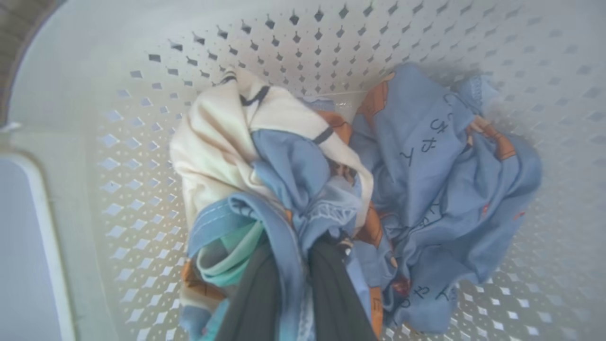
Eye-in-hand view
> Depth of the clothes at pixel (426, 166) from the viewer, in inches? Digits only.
5.2
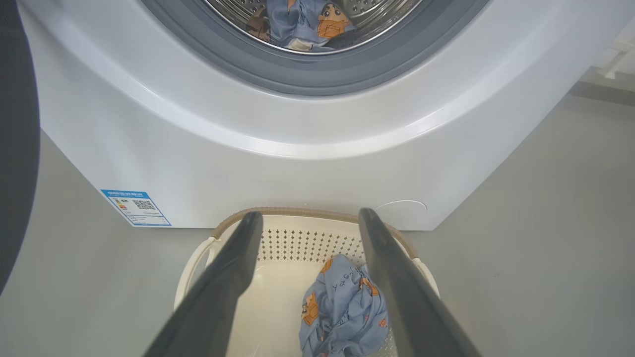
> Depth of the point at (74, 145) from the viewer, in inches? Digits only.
10.5
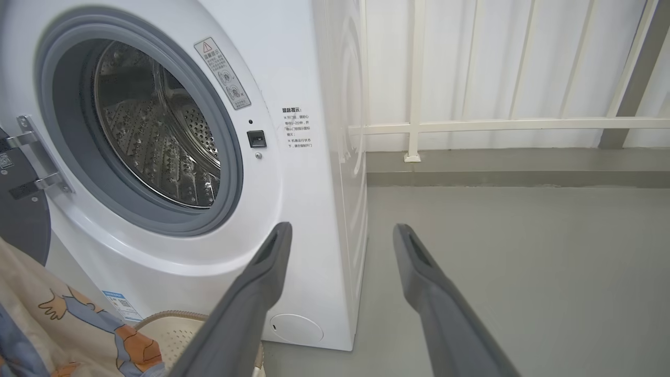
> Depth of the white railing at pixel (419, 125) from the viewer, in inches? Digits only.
40.0
